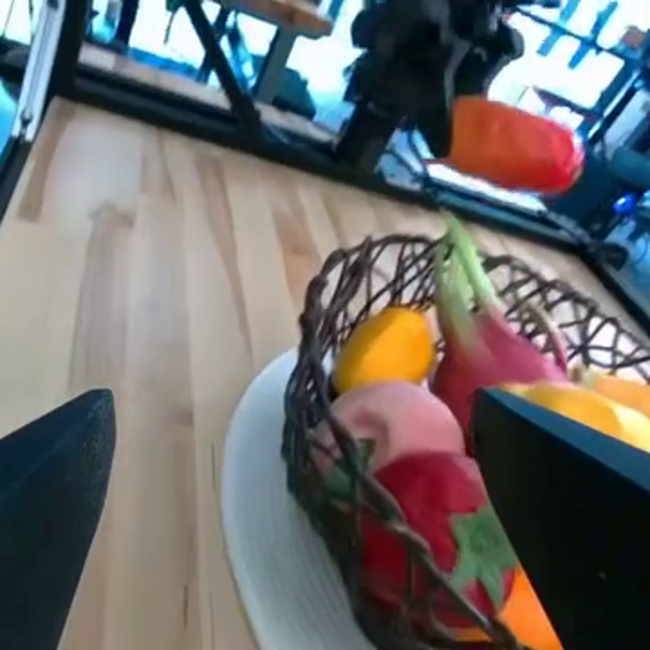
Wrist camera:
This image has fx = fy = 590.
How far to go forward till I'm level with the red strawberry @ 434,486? The red strawberry @ 434,486 is 0.11 m ahead.
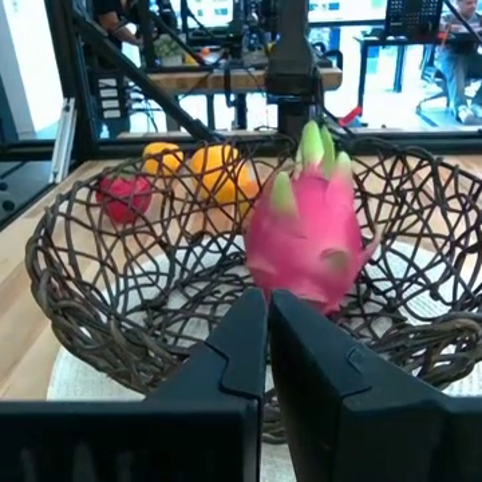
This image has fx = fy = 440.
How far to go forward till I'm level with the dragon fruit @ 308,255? The dragon fruit @ 308,255 is 0.15 m ahead.
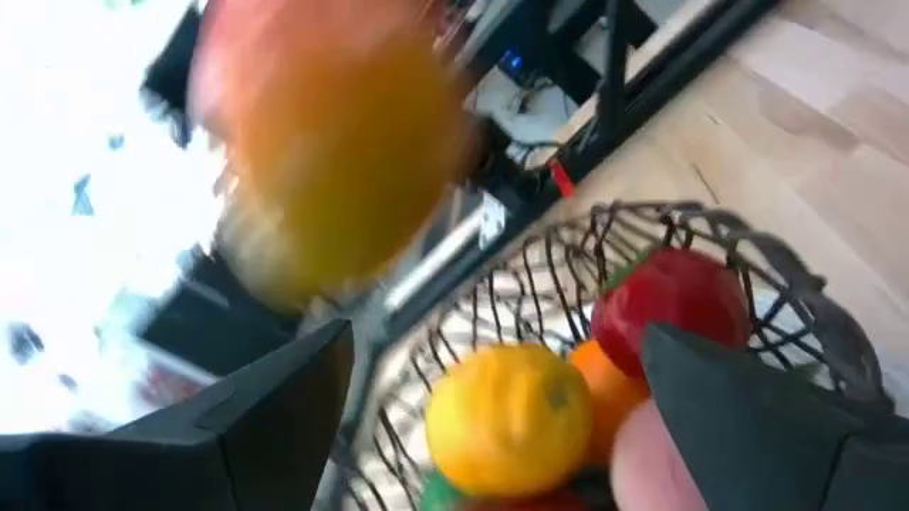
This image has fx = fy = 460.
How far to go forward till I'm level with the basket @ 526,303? The basket @ 526,303 is 0.39 m ahead.
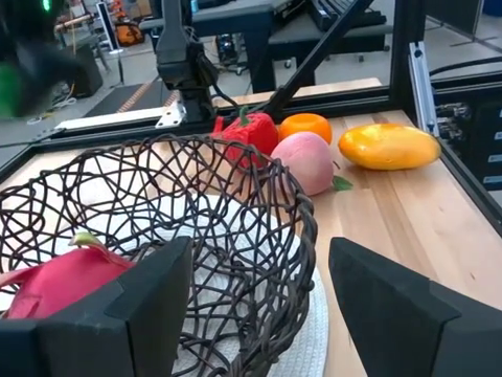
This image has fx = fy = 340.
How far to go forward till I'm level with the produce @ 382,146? The produce @ 382,146 is 0.33 m ahead.
